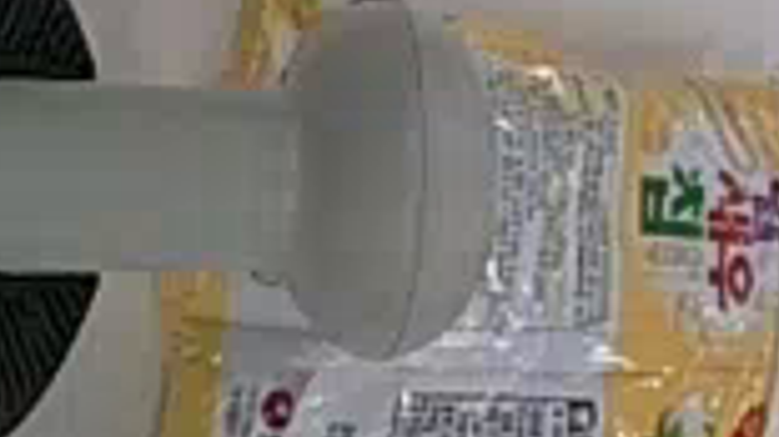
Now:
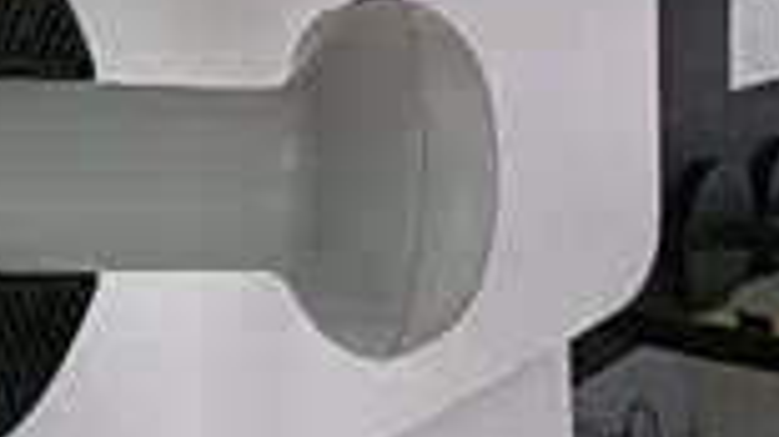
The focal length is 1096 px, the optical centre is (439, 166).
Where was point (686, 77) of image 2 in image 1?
out of view
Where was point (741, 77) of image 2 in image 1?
out of view
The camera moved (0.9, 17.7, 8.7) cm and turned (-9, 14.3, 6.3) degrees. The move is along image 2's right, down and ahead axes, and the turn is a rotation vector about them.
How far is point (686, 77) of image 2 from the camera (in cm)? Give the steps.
Same point in image 1: out of view, so can't triangulate
Depth: about 218.7 cm
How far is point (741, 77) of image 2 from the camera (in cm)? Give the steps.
Same point in image 1: out of view, so can't triangulate
Depth: about 238.1 cm
